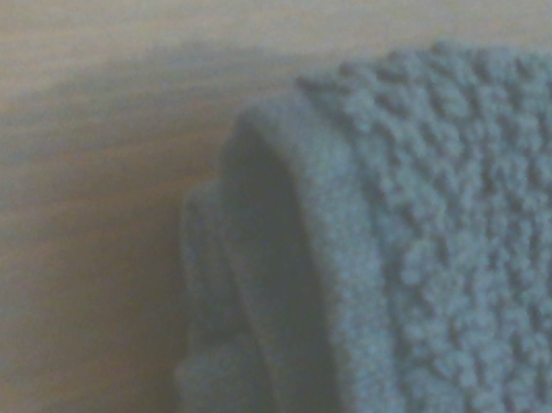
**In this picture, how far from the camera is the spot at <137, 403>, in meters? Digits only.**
0.133

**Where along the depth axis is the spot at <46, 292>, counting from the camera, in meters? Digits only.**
0.127

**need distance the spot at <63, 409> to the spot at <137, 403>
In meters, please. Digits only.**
0.009

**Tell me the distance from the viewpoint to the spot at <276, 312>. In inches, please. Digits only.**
4.8

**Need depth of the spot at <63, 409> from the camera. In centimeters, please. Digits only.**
12.7

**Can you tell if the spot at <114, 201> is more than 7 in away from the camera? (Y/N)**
N

